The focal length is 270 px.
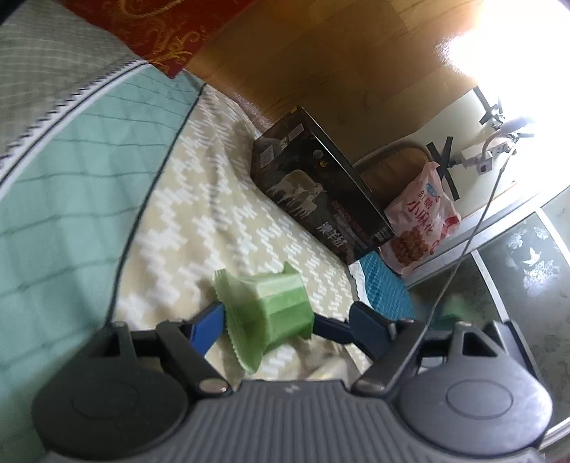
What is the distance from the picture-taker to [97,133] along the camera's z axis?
0.397 feet

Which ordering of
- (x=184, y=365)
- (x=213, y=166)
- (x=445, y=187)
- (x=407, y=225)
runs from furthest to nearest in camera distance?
(x=445, y=187), (x=407, y=225), (x=213, y=166), (x=184, y=365)

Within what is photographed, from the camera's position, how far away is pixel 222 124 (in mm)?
271

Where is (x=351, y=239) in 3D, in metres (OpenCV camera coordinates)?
(0.077, -0.006, 0.334)

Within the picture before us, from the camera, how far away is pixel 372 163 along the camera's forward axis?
497 mm

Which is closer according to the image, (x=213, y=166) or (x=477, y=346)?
(x=477, y=346)

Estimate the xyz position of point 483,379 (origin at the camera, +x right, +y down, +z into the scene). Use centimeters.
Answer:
(5.2, 3.6, 5.1)

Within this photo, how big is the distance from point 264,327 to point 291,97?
0.374 meters

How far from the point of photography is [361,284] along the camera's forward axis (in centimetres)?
36.1

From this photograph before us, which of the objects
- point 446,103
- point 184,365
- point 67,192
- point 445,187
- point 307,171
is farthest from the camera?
point 445,187

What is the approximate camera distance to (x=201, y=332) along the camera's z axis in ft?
0.334

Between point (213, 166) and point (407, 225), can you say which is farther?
point (407, 225)

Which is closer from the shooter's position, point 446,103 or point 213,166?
point 213,166

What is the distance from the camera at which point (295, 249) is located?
26.6cm

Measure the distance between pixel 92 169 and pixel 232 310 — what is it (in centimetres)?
11.2

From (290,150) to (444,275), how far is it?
0.673 metres

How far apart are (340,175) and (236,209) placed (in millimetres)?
118

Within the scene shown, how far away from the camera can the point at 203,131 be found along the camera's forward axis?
23.1 cm

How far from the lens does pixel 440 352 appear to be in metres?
0.080

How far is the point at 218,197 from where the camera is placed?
0.198 metres

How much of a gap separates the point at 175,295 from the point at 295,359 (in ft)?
0.326

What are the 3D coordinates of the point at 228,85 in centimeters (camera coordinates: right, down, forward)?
(-9.9, -24.7, 35.0)

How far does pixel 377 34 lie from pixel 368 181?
0.979 feet
